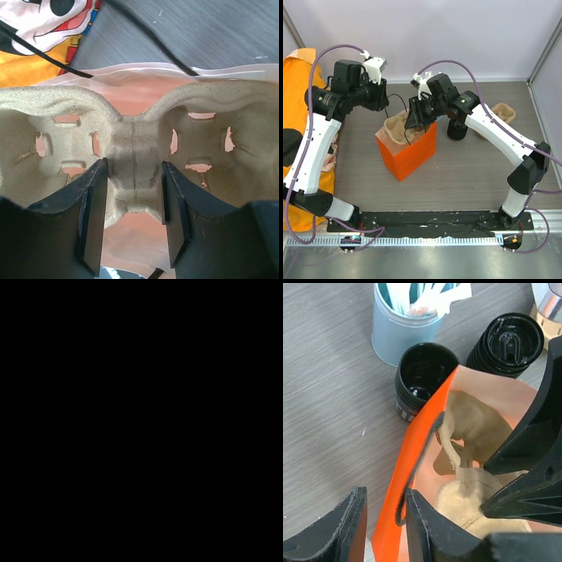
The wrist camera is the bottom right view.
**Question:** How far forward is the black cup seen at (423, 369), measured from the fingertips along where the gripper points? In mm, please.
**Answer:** roughly 271 mm

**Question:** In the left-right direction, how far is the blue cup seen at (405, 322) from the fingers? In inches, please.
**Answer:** right by 1 in

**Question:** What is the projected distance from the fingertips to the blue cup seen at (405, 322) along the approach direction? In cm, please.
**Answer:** roughly 29 cm

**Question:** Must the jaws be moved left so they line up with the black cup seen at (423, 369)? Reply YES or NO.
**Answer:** NO

